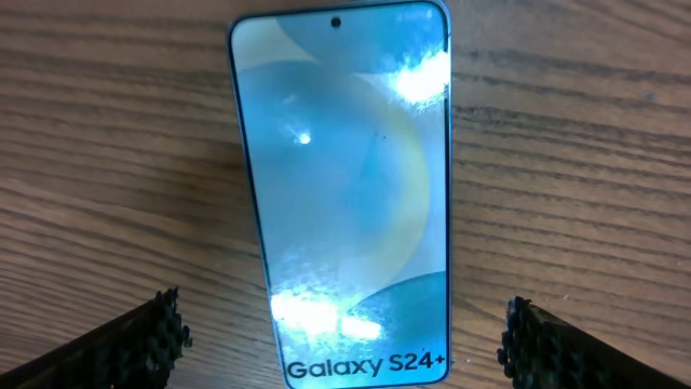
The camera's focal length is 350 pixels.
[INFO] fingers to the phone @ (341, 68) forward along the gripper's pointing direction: 0.054 meters
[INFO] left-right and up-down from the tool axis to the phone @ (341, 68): left by 0.001 meters and up by 0.058 meters
